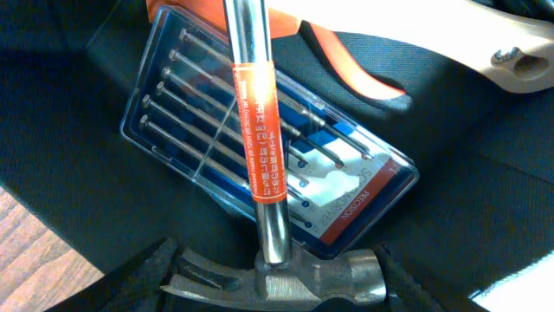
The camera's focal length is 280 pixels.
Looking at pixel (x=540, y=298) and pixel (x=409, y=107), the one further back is pixel (x=540, y=298).
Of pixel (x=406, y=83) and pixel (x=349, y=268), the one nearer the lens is pixel (x=349, y=268).
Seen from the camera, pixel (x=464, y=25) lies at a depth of 105 millimeters.
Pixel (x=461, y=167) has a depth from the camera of 125 millimeters.
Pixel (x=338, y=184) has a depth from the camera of 140 millimeters.
